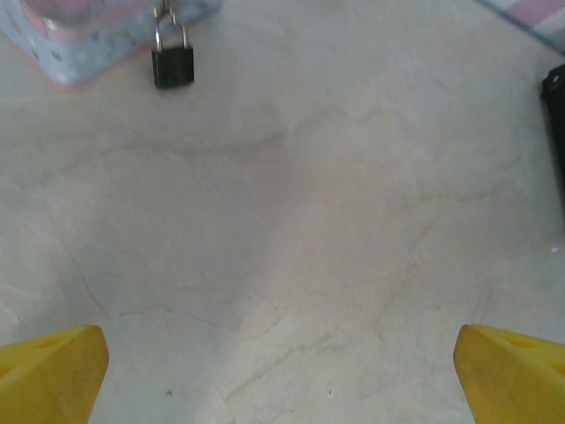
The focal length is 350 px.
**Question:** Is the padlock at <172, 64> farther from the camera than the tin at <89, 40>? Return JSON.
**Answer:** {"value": true}

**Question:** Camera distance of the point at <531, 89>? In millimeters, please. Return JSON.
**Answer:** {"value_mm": 574}

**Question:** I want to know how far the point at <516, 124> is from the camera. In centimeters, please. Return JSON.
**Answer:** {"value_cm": 52.9}

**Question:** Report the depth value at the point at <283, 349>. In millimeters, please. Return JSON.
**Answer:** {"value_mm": 283}

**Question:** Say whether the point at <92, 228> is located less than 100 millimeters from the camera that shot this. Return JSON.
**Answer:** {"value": false}

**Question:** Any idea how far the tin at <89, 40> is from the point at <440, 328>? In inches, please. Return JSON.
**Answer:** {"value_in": 15.8}

